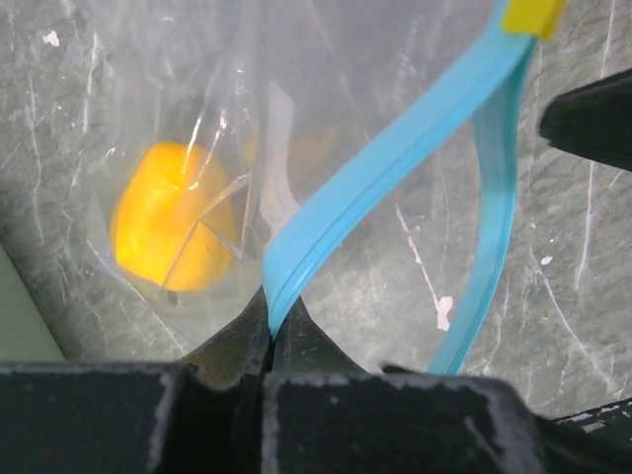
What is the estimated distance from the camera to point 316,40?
0.292 meters

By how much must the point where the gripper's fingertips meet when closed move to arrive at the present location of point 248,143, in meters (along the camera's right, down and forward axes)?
(-0.038, -0.087, 0.165)

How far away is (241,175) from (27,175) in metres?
0.178

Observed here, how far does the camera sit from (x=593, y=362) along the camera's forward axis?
33.6cm

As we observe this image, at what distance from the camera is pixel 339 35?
0.290 metres

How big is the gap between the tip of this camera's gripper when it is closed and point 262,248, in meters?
0.187

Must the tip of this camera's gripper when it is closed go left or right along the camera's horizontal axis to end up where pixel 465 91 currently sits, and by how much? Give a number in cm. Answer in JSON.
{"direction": "right", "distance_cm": 4.7}

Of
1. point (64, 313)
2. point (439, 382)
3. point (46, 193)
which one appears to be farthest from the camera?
point (64, 313)

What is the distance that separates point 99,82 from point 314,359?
0.313 meters

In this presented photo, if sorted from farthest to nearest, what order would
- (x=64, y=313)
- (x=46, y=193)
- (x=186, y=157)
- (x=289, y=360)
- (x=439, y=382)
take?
1. (x=64, y=313)
2. (x=46, y=193)
3. (x=186, y=157)
4. (x=289, y=360)
5. (x=439, y=382)

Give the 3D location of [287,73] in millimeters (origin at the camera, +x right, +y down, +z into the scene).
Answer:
(-20, -115, 299)

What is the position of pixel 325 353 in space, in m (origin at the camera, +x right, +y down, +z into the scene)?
(0.002, 0.023, 0.085)

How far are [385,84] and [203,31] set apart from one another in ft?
0.435

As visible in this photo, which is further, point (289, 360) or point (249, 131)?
point (249, 131)

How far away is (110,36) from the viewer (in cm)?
30.1

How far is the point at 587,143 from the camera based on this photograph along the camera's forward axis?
0.369 ft

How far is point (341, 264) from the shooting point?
1.089 ft

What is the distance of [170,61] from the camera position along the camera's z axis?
302 millimetres

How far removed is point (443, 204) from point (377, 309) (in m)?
0.095

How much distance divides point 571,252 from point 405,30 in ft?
0.648

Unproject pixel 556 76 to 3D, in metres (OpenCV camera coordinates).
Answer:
(0.159, -0.106, 0.287)

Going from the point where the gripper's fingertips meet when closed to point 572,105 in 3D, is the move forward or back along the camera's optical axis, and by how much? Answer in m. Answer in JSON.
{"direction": "back", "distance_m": 0.041}

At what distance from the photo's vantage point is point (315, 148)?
0.311 meters

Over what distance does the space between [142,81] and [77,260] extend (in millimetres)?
158

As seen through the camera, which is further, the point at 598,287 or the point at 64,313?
the point at 64,313

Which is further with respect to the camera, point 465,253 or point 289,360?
point 465,253

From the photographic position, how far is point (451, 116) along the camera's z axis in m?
0.098
